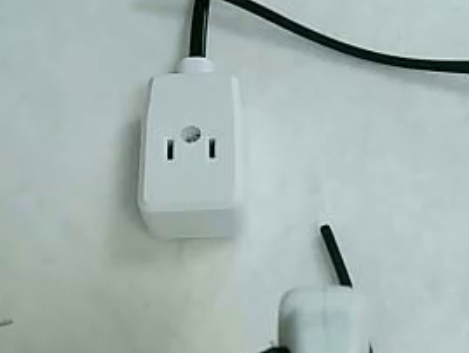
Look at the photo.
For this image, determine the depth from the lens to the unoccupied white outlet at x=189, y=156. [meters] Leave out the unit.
0.229

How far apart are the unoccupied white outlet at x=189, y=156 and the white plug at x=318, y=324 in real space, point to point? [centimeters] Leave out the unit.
10.9

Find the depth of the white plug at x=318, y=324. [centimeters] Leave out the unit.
13.7

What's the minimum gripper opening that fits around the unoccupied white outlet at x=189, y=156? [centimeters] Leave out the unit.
2.8

